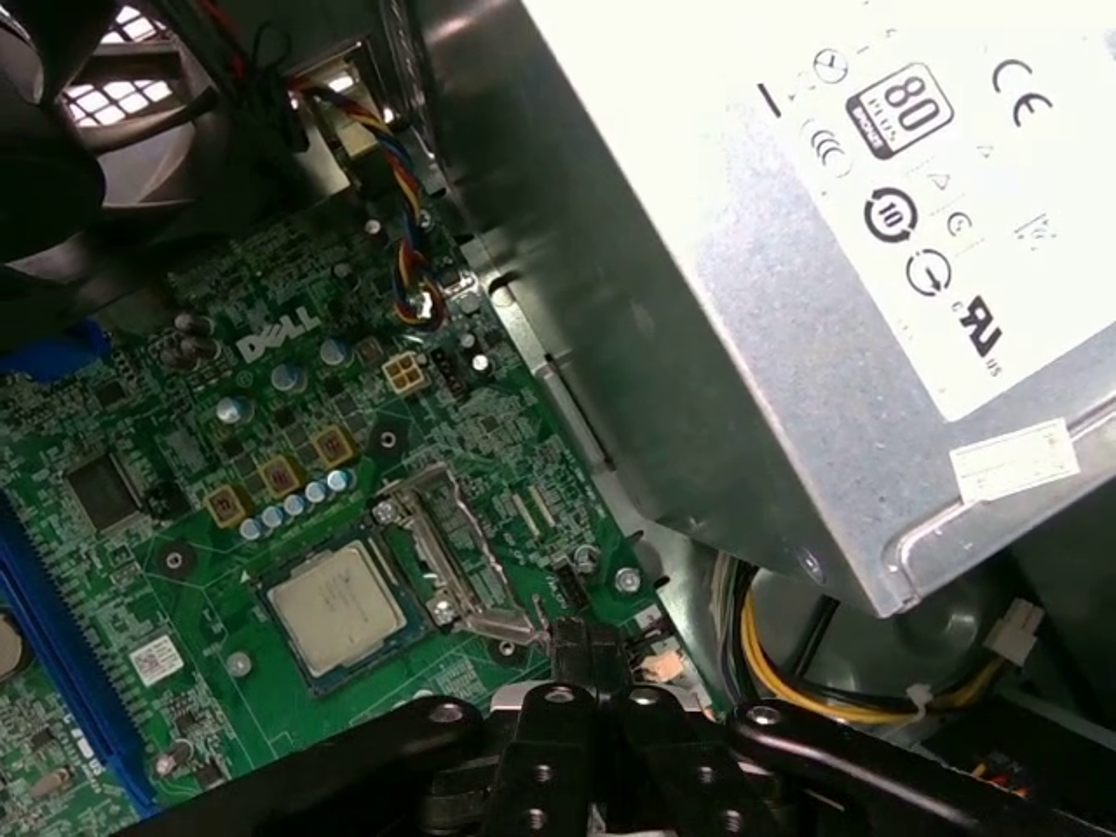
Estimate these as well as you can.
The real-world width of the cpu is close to 3.2 centimetres.
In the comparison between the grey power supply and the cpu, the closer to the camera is the grey power supply.
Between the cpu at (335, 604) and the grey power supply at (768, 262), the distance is 17.3 centimetres.
